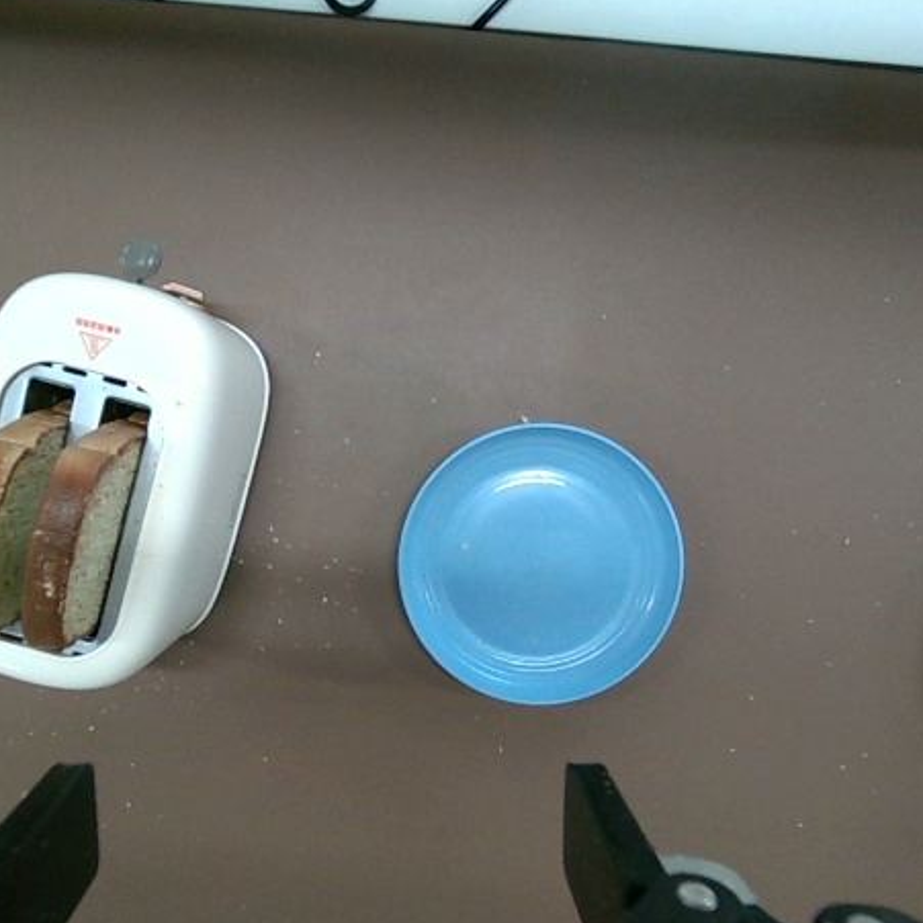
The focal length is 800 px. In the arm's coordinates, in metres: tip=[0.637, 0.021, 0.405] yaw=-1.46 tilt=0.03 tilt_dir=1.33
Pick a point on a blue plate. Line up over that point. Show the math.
Blue plate: at (543, 557)
Going straight down, the gripper lands at: (385, 520)
Error right in the image ≈ 0.113 m
Error up in the image ≈ -0.028 m
Image right, in the arm's axes = (cos(yaw), sin(yaw)) = (cos(-1.46), sin(-1.46)) = (0.111, -0.994)
Image up, in the arm's axes = (-sin(yaw), cos(yaw)) = (0.994, 0.111)
Move = error right * image right + error up * image up = 0.113 * (0.111, -0.994) + (-0.028) * (0.994, 0.111) = (-0.015, -0.115) m
New position = tip + move = (0.637, 0.021) + (-0.015, -0.115) = (0.622, -0.094) m
Length of the move = sqrt((-0.015)^2 + (-0.115)^2) = 0.116 m
Lined up already (within 0.02 m)? 0.116 >= 0.02, so no
